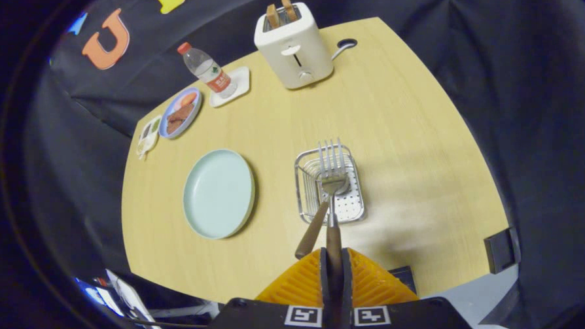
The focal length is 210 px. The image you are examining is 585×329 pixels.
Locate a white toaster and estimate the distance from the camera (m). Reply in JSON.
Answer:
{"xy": [295, 48], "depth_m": 0.327}

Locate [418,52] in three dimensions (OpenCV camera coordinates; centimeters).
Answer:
(51.9, -57.3, 67.3)

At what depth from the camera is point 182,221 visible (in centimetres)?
45.4

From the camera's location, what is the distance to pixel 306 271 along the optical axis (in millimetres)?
107

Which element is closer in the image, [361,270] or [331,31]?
[361,270]

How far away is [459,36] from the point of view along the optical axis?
46.1 centimetres

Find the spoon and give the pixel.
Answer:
(311, 235)

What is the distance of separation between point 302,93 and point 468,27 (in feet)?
2.29

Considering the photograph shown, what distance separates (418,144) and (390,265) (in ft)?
0.76

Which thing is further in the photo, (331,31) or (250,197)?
(331,31)

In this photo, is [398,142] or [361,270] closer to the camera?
[361,270]

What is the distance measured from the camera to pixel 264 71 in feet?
1.79

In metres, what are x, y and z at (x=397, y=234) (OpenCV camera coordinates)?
(0.148, 0.120, 0.264)

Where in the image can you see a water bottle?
(205, 69)

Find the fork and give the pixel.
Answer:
(331, 163)

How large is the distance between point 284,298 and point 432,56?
3.505 feet

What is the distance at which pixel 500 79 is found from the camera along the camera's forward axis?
38.4 centimetres

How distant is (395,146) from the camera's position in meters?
0.32

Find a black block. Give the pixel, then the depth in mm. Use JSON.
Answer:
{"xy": [502, 249], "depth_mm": 157}

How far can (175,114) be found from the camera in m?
0.60

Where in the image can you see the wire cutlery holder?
(353, 202)

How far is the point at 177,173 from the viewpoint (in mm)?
530

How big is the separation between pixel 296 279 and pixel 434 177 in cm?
28.5
